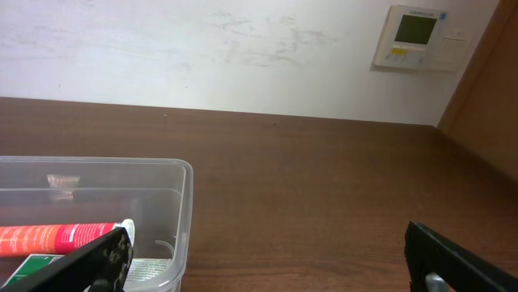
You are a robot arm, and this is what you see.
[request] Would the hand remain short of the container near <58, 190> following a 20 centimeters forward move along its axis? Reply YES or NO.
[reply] NO
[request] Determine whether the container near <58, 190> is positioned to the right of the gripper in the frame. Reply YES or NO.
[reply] NO
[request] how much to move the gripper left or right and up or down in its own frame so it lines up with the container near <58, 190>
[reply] 20.3 centimeters to the left and 8.0 centimeters down
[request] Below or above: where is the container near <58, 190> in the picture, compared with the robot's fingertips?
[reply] above
